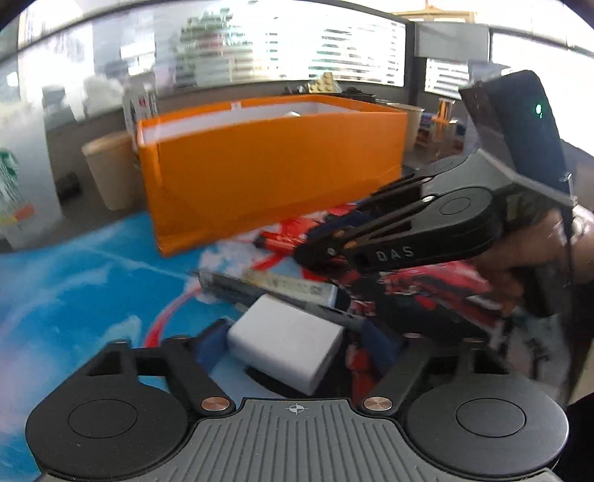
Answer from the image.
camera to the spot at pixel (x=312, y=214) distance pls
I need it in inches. ~11.1 inches.
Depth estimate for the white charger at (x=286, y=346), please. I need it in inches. ~4.9 inches.
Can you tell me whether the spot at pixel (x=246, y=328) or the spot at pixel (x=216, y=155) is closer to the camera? The spot at pixel (x=246, y=328).
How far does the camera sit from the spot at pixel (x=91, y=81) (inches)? ~12.9 inches.
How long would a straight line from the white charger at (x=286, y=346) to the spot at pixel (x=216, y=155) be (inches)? ~6.0 inches.
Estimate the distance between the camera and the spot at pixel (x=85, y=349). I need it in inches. ~5.7 inches.
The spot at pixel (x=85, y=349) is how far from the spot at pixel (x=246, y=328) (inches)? ~5.1 inches.
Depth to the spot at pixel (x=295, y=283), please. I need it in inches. ~7.0 inches.
